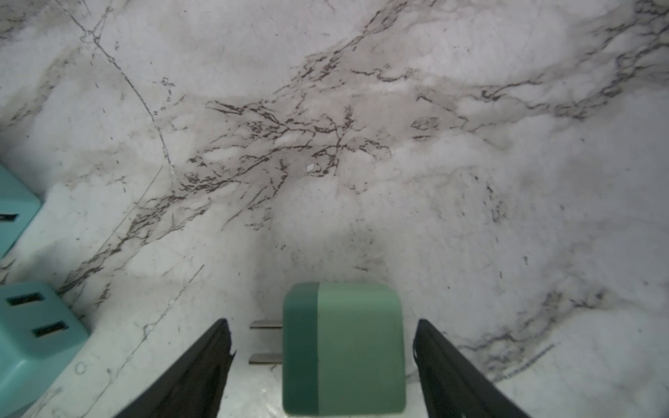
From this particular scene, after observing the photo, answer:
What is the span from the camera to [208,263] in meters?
0.117

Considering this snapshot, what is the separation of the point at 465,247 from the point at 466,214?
15mm

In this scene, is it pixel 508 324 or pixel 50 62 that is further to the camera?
pixel 50 62

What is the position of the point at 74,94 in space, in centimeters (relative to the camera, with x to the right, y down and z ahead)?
(-14.1, -5.6, 13.2)

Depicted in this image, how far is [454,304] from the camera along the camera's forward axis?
0.110 metres

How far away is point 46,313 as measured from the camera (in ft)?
0.351

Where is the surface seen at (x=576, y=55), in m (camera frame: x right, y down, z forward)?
(0.131, -0.070, 0.121)

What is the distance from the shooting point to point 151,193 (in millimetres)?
123

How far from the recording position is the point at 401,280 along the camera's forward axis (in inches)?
4.42

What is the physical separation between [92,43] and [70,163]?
0.221 ft

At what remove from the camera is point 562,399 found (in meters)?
0.103

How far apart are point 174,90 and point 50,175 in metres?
0.080

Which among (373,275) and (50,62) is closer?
(373,275)

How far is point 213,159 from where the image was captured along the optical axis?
12.3 centimetres

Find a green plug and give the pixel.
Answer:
(344, 347)

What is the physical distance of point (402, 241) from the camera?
11.4 cm

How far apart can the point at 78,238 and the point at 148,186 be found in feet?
0.143
